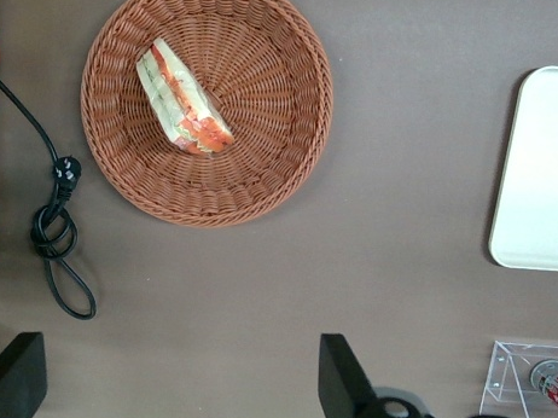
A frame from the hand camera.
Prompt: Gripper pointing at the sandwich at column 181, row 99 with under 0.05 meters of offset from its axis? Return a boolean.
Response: False

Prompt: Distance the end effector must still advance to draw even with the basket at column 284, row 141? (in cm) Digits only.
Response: 43.8

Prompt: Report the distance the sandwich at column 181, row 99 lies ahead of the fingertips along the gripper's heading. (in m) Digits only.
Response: 0.343

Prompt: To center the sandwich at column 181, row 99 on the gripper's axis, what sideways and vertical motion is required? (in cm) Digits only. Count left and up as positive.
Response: 2.6, 9.2

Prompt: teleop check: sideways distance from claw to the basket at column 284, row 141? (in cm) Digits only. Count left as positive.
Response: -9.4

